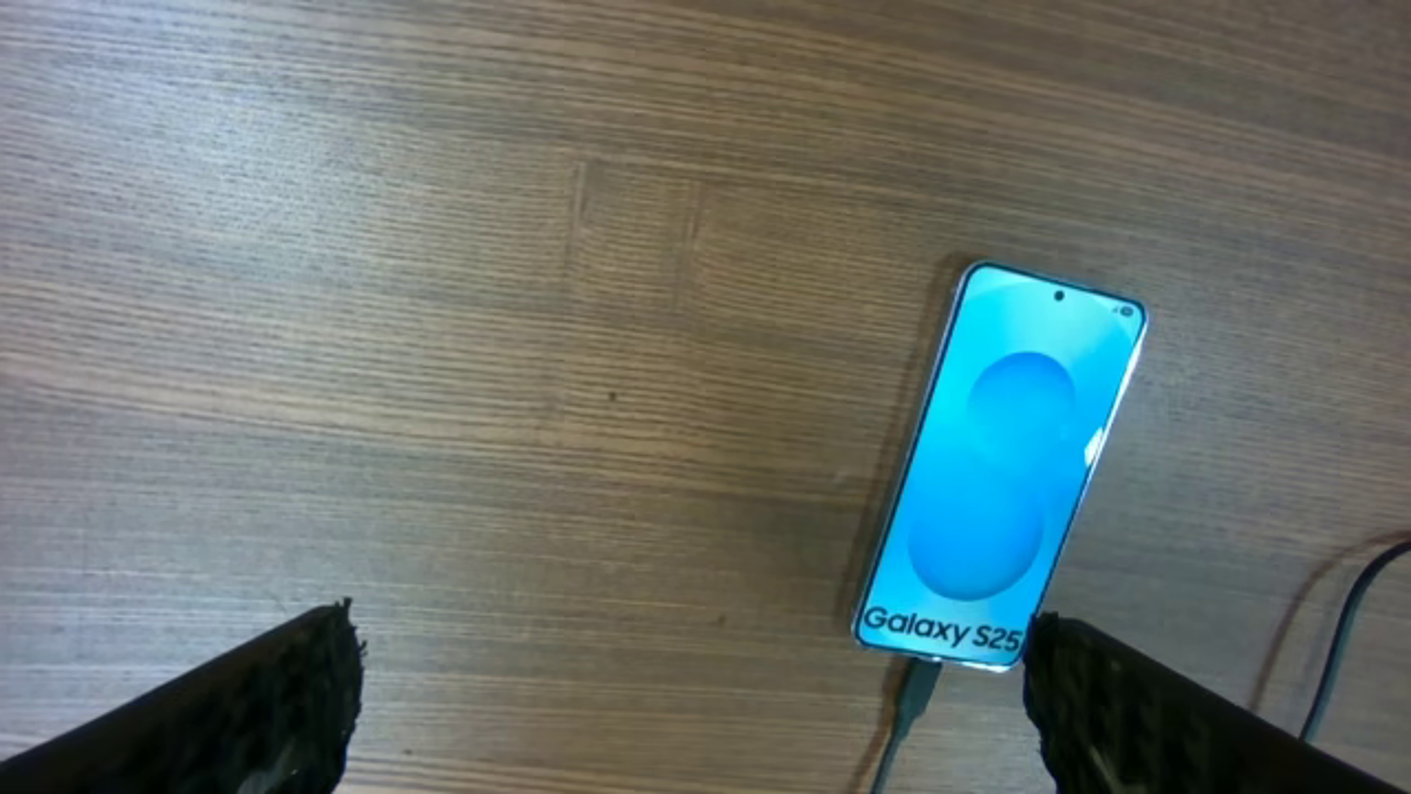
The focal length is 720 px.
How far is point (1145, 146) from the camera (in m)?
0.24
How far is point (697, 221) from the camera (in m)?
0.23
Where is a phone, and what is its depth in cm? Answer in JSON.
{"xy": [1041, 345], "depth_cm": 24.4}
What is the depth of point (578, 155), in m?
0.22
